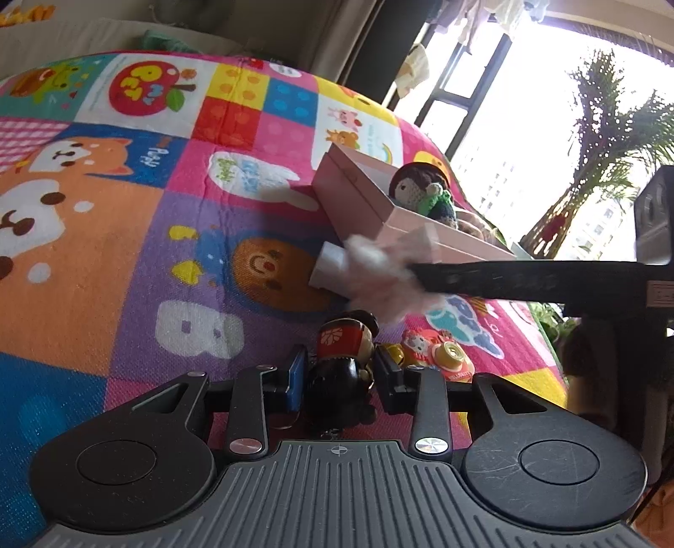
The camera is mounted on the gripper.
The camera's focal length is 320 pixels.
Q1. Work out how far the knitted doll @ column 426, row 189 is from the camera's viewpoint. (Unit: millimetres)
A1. Estimated at 317 millimetres.

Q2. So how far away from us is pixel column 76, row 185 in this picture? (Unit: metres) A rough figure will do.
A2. Estimated at 0.19 metres.

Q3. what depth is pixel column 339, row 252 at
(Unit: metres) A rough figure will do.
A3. That's 0.25 metres.

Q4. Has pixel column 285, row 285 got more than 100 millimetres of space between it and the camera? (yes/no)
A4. Yes.

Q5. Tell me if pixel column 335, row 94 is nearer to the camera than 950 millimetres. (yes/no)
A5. Yes.

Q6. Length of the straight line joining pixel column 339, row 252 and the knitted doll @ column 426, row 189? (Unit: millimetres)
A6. The distance is about 134 millimetres.

